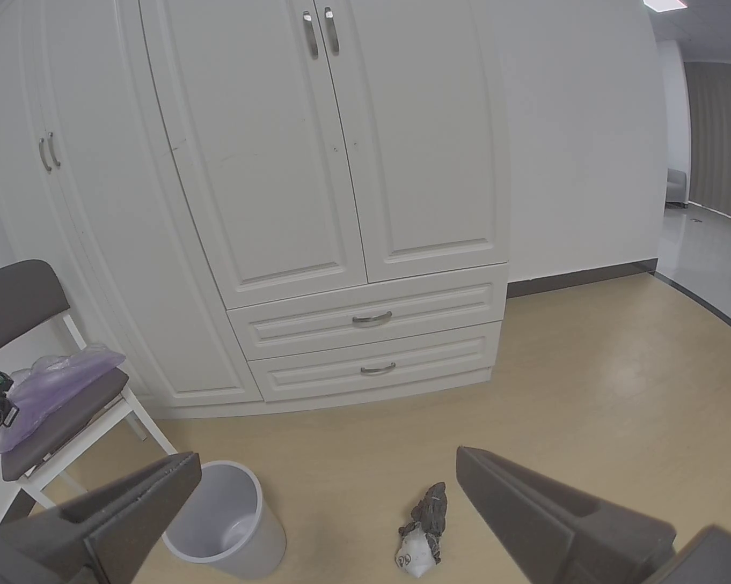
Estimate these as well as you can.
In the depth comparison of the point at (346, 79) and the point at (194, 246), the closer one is the point at (346, 79).
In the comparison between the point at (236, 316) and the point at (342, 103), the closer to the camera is the point at (342, 103).
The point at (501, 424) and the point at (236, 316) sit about 86 cm from each other.
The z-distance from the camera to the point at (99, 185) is 51 cm.
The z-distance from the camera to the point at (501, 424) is 77 cm.
